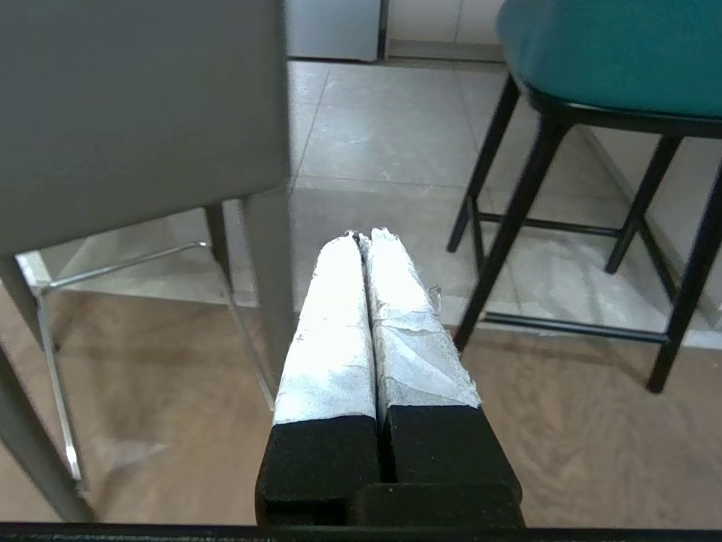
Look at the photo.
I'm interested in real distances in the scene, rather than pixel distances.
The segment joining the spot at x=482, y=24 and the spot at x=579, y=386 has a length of 1.9 m.
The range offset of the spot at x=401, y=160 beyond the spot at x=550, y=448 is 0.8 m.
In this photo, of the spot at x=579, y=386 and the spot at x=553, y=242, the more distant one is the spot at x=553, y=242.
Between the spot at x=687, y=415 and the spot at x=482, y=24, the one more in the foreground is the spot at x=687, y=415.
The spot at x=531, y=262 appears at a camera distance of 1.3 m.
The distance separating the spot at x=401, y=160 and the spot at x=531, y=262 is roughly 0.6 m.
